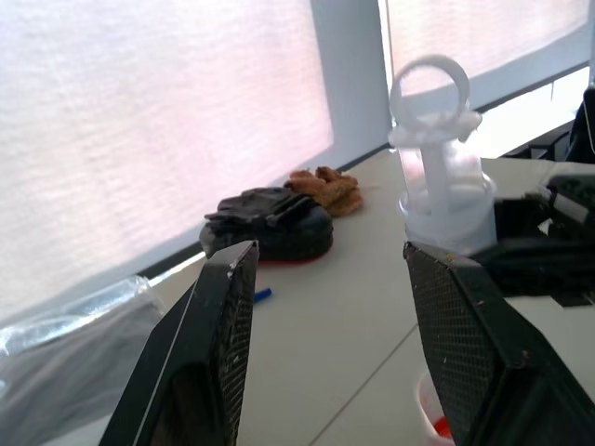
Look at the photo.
Nearer to camera: the point at (197, 66), or the point at (46, 124)? Answer: the point at (46, 124)
Depth of the point at (135, 316) from the viewer, in mm? Answer: approximately 432 mm
Please determine how far apart the point at (151, 303) and the point at (135, 316) are. [mm] Answer: approximately 35 mm
I want to know how far the point at (230, 109) is from the camera. [mm] Answer: approximately 846 mm
What's the camera depth reading for the point at (153, 48), in mm? Answer: approximately 710 mm
Distance of the point at (464, 48) from the lens, in mm? Answer: approximately 1264 mm
